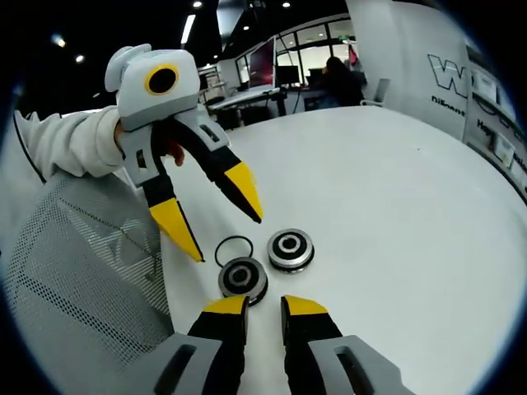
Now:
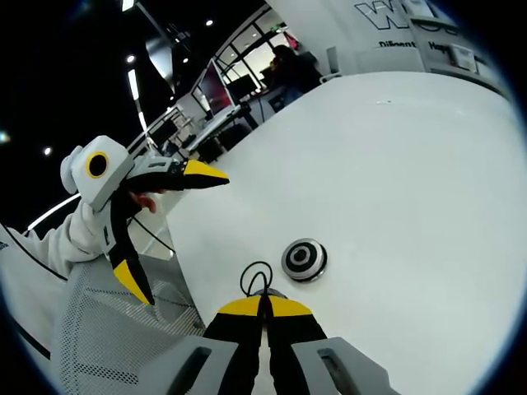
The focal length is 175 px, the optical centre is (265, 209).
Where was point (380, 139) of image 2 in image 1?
[397, 175]
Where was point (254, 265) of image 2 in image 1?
[234, 238]
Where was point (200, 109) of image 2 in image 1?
[237, 78]
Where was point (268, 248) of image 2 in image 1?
[258, 226]
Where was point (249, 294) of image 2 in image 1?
[222, 265]
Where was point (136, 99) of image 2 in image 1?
[183, 43]
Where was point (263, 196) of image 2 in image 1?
[270, 177]
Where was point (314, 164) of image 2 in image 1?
[329, 170]
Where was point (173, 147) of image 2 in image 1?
hidden
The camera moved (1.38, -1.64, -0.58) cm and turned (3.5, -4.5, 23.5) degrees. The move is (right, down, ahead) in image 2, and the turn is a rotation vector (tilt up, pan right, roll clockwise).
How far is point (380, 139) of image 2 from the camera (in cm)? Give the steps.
Same point in image 1: (397, 175)
Lens distortion: too large to triangulate
Depth by eye ≈ 23.2 cm
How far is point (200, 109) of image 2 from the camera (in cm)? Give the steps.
Same point in image 1: (237, 78)
Lens distortion: too large to triangulate
Depth by eye ≈ 393.1 cm
